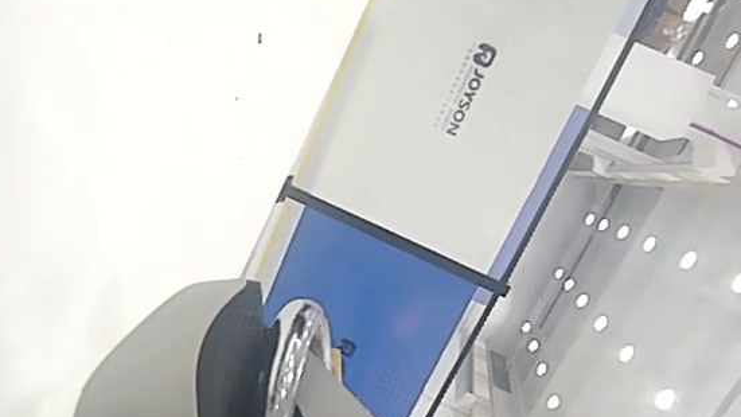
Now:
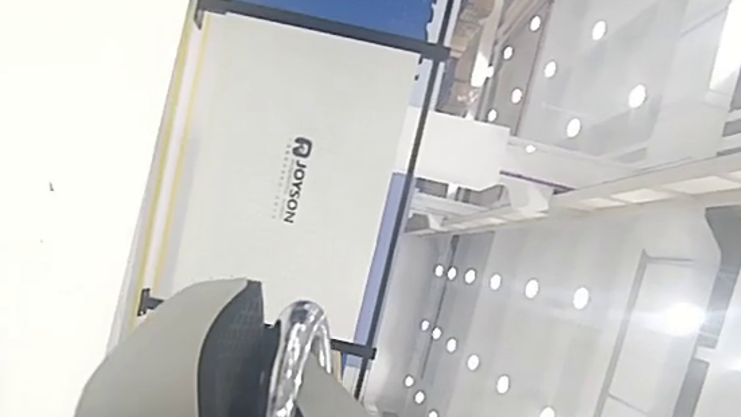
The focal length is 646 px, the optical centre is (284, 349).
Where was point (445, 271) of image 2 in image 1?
[597, 220]
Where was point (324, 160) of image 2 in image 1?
[503, 74]
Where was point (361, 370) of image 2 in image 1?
[487, 306]
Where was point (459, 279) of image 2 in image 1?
[609, 232]
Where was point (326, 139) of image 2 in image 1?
[511, 50]
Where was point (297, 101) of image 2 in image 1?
[491, 2]
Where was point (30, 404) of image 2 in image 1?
[195, 268]
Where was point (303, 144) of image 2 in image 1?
[486, 51]
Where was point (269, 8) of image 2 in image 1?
out of view
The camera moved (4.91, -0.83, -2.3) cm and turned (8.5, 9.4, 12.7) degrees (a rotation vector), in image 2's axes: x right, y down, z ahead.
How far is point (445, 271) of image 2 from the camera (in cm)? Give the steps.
Same point in image 1: (597, 220)
Lens distortion: small
With the camera's turn undone = (597, 220) rotated by (-8.5, -9.4, -12.7) degrees = (447, 273)
Parallax in x = 447 − 445 = 2 px, too small to triangulate
Estimated depth ≈ 790.9 cm
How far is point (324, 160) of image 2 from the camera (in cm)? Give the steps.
Same point in image 1: (503, 74)
Lens distortion: small
With the camera's turn undone = (503, 74) rotated by (-8.5, -9.4, -12.7) degrees = (333, 161)
Parallax in x = 333 − 324 = 9 px, too small to triangulate
Estimated depth ≈ 307.2 cm
